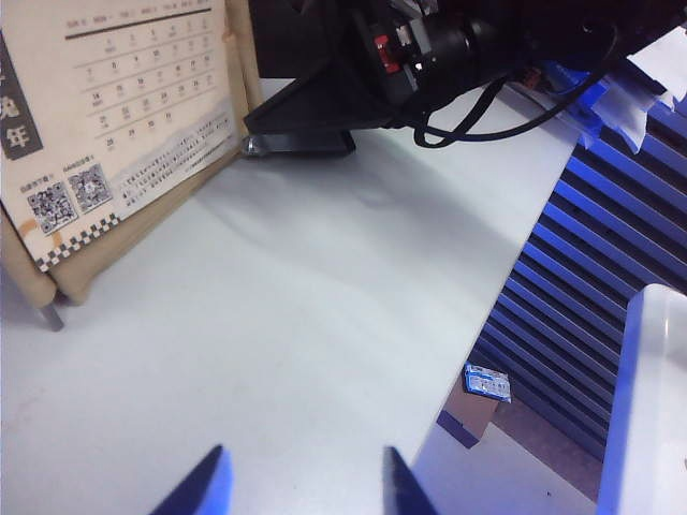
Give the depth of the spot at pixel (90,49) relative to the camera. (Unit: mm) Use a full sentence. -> Relative to the camera, the spot at pixel (90,49) sits at a depth of 208mm.
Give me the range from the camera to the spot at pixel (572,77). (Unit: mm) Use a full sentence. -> The spot at pixel (572,77) is at a depth of 528mm.
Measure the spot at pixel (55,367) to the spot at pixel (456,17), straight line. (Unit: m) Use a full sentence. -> The distance separating the spot at pixel (55,367) and the spot at pixel (456,17) is roughly 0.277m.
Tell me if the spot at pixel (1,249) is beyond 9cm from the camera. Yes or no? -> yes
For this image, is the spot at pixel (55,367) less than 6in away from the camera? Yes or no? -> no
